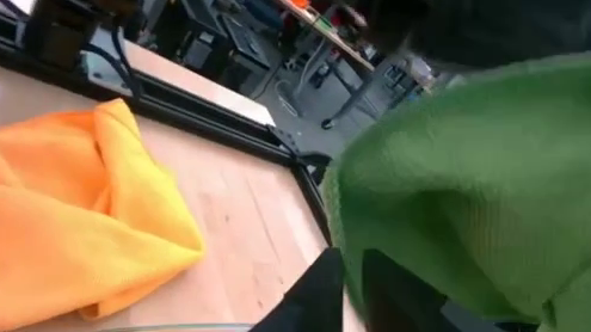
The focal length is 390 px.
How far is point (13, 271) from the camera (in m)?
0.242
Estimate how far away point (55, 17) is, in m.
0.369
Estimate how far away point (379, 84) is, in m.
3.973
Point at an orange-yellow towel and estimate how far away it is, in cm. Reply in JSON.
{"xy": [63, 228], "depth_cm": 27.2}
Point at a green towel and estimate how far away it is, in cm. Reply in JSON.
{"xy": [515, 185], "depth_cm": 10.9}
